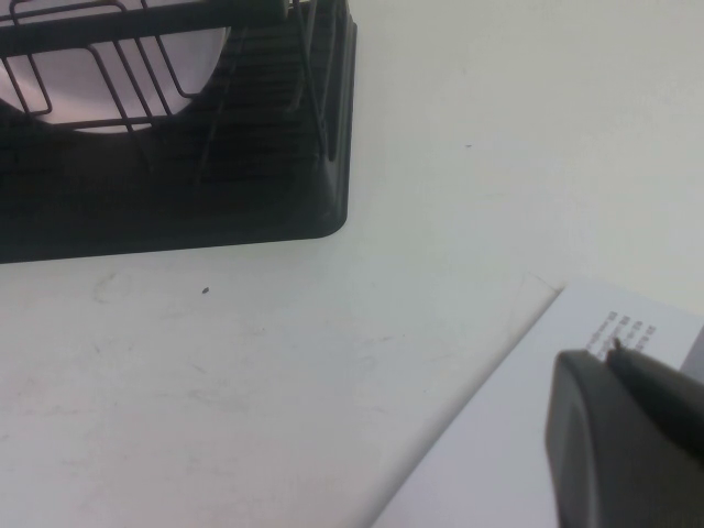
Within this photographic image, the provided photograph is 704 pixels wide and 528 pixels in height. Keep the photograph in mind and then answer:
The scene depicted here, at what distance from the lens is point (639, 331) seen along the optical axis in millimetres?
280

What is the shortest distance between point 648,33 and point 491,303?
11.47 inches

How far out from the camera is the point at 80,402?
0.987 feet

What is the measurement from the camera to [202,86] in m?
0.43

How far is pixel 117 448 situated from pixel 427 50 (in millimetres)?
369

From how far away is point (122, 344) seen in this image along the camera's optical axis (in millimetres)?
326

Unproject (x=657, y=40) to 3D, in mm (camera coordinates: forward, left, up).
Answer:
(474, -222, 164)

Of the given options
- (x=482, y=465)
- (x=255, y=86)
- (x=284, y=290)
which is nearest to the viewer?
(x=482, y=465)

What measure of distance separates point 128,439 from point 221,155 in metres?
0.18

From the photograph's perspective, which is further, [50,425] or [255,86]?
[255,86]

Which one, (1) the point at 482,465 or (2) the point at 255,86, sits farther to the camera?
(2) the point at 255,86

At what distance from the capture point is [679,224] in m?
0.34

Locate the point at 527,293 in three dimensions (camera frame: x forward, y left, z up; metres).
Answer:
(0.316, -0.087, -0.010)

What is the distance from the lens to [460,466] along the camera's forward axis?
0.24m

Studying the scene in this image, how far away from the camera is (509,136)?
0.41 meters

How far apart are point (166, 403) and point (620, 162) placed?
0.28 m

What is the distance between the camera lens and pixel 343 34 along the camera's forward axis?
0.51 meters

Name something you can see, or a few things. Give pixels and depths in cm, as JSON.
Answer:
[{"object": "white sheet", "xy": [495, 463], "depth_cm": 24.3}]
